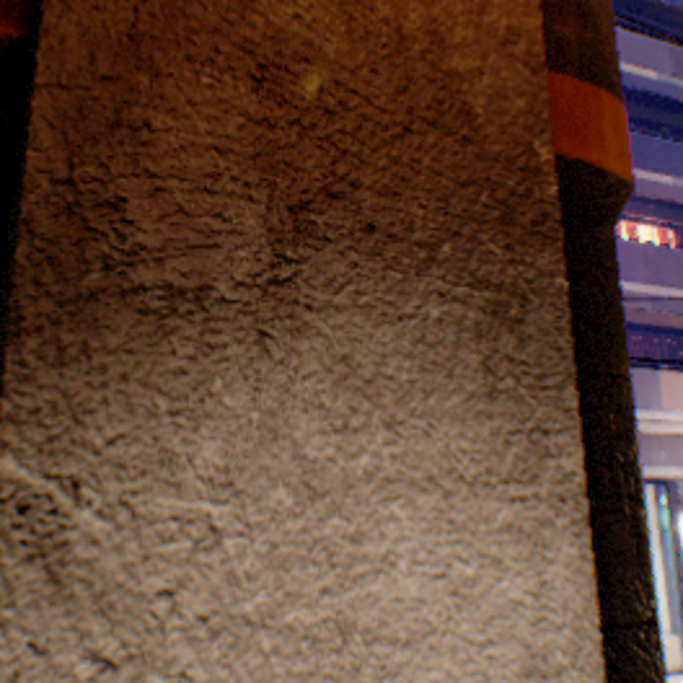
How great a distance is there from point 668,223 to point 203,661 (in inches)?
995

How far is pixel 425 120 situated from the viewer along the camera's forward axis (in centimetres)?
230

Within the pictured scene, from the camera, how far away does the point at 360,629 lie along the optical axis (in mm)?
1960

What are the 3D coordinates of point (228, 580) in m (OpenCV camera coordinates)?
(-0.25, 0.50, 1.83)

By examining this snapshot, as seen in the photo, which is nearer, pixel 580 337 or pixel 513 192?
pixel 513 192

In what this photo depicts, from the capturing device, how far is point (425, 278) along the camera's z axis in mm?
2210

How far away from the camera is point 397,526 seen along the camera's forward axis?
6.72ft

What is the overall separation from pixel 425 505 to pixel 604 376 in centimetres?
117

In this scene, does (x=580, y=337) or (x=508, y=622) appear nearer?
(x=508, y=622)

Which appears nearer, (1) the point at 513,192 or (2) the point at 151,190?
(2) the point at 151,190

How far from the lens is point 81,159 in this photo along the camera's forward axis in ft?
5.96

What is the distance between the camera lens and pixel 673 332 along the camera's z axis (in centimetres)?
2406

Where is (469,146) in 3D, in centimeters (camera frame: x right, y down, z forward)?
(36, -57, 236)

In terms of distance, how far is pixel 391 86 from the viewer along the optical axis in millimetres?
2268

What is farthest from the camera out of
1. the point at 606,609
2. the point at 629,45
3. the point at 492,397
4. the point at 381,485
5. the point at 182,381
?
the point at 629,45

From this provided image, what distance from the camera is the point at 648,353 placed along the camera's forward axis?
23682 millimetres

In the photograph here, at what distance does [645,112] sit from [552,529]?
83.2 ft

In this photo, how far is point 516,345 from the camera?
231 centimetres

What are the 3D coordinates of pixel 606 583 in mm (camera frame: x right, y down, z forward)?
(822, 742, 2814)

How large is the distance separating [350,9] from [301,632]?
5.27 feet

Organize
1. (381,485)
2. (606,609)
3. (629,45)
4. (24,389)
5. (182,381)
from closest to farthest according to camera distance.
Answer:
(24,389) < (182,381) < (381,485) < (606,609) < (629,45)

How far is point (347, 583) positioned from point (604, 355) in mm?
1465

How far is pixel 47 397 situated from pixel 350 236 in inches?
33.6
